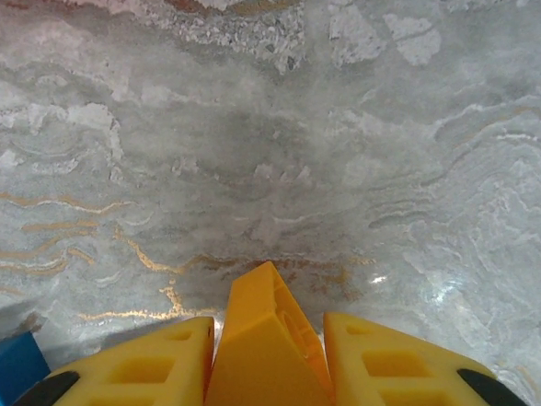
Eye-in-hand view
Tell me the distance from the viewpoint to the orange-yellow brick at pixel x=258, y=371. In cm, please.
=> 7.5
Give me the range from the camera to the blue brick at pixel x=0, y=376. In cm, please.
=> 9.7
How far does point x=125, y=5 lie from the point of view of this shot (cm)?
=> 9.4
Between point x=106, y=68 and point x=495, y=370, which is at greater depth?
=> point x=495, y=370
